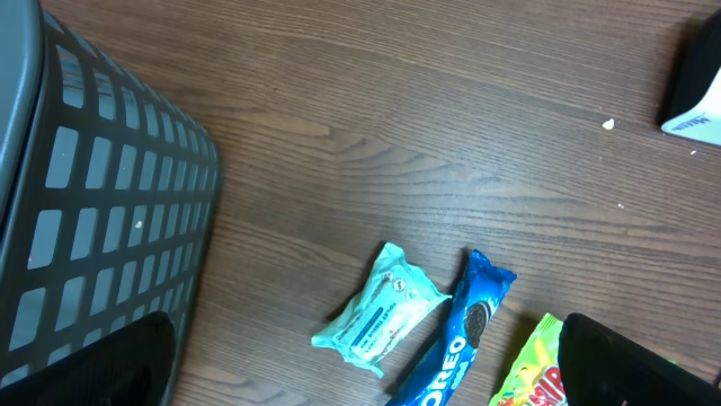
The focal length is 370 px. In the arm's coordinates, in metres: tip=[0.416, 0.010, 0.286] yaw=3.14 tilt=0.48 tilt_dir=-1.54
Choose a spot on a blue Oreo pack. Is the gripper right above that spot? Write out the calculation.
Blue Oreo pack: at (429, 387)
Spot straight below the gripper: (366, 242)
Gap right in the image ≈ 0.060 m
Gap up in the image ≈ -0.133 m
Image right, in the arm's axes = (cos(yaw), sin(yaw)) = (cos(3.14), sin(3.14)) = (-1.000, 0.002)
Image up, in the arm's axes = (-sin(yaw), cos(yaw)) = (-0.002, -1.000)
Move = gap right · image right + gap up · image up = 0.060 · (-1.000, 0.002) + (-0.133) · (-0.002, -1.000) = (-0.060, 0.133) m
Target = tip + move = (0.416, 0.010) + (-0.060, 0.133) = (0.356, 0.143) m
Distance to move = √((-0.060)² + 0.133²) = 0.146 m
Lined up (within 0.02 m)? 0.146 ≥ 0.02, so no
